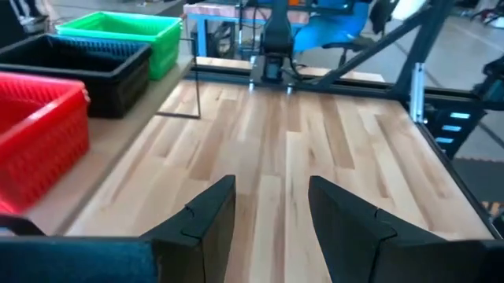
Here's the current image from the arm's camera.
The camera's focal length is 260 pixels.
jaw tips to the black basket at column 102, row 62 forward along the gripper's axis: 29.9 centimeters
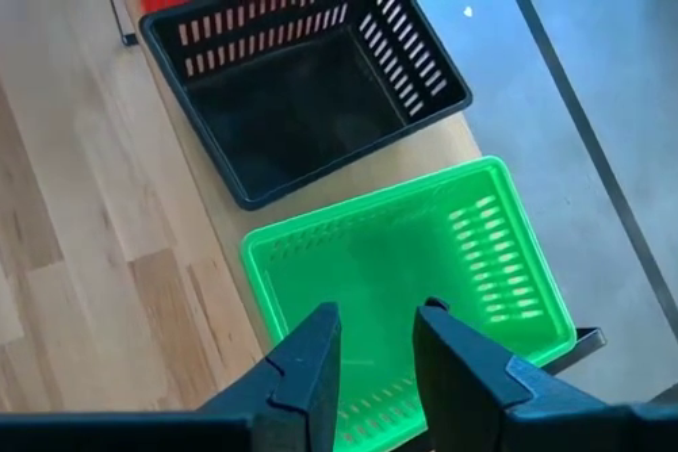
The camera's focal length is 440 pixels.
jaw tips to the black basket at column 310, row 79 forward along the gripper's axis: 22.0 centimeters
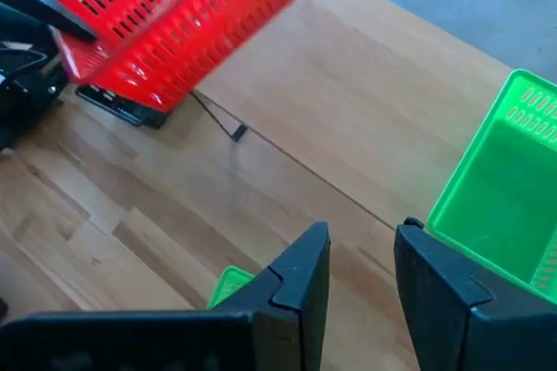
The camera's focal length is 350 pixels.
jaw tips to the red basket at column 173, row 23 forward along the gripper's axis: 12.8 centimeters
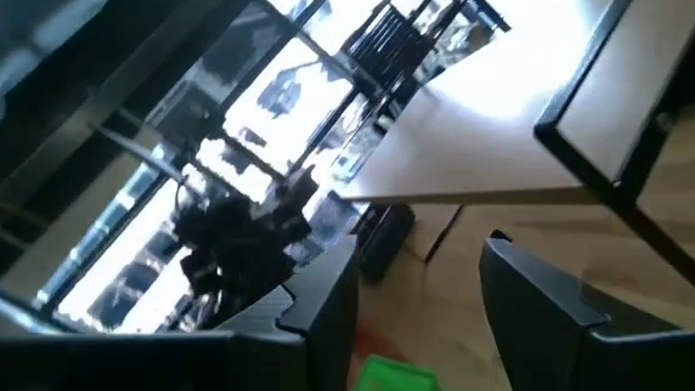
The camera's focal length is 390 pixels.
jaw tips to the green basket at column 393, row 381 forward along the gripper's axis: 18.1 centimeters
